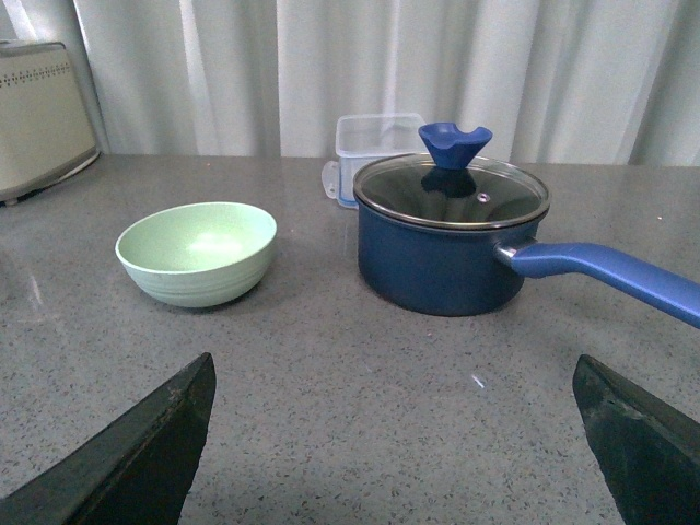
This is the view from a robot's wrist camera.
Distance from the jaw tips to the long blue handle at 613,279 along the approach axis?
The remaining forward travel before the fingers are even with the long blue handle at 613,279 is 14.4 cm.
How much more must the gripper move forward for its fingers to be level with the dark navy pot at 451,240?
To be level with the dark navy pot at 451,240, the gripper must still advance 21.6 cm.
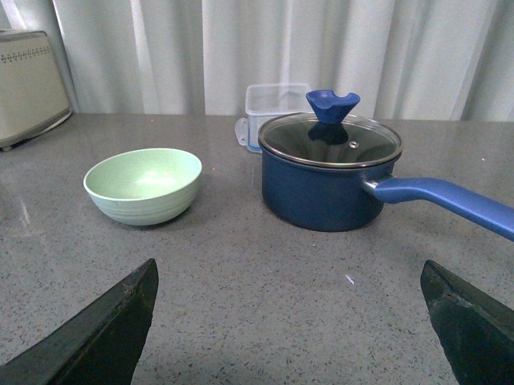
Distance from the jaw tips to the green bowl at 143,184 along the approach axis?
The remaining forward travel before the fingers are even with the green bowl is 30.7 cm.
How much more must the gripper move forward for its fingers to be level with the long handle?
To be level with the long handle, the gripper must still advance 14.7 cm.
